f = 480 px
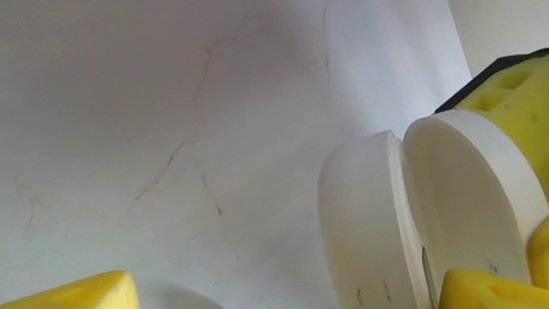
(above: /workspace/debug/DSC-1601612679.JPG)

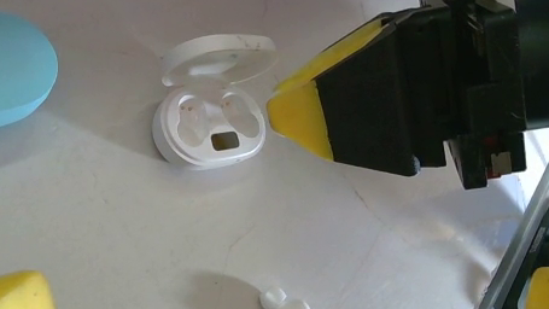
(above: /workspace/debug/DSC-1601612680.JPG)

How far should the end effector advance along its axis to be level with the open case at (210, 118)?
around 13.4 cm
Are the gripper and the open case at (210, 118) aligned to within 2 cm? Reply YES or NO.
NO
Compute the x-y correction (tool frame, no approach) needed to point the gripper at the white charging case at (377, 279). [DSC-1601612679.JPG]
1.6 cm to the right and 0.7 cm up
